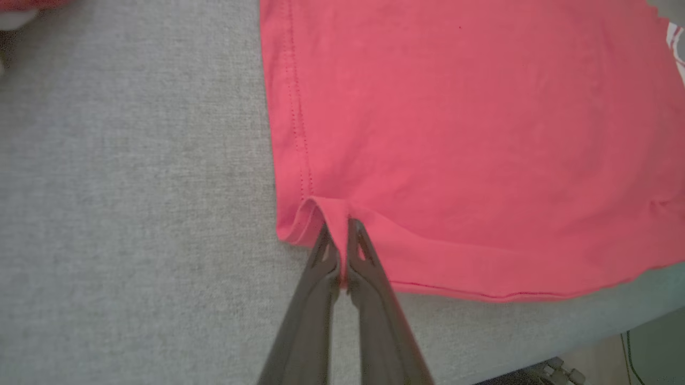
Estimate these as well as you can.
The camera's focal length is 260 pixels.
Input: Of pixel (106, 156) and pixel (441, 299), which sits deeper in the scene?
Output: pixel (441, 299)
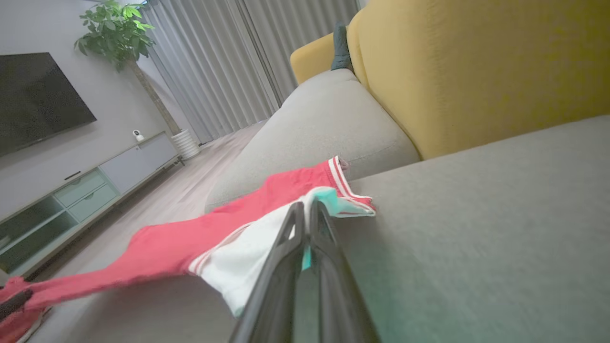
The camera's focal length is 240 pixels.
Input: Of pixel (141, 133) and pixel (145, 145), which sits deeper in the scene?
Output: pixel (141, 133)
